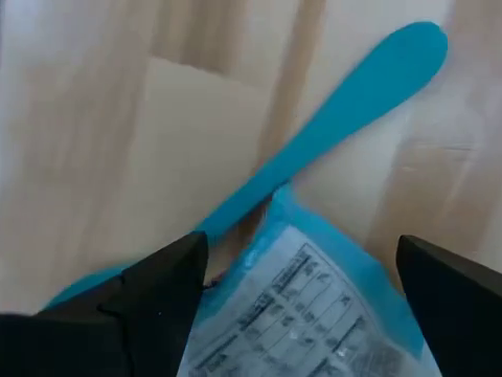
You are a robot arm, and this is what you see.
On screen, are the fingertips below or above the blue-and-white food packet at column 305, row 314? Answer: The fingertips appear above the blue-and-white food packet at column 305, row 314 in the picture.
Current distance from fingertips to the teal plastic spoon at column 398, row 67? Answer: Roughly 2.5 inches.
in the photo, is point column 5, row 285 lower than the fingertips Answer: Yes.
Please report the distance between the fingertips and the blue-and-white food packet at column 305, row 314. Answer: That's about 1.0 inches.
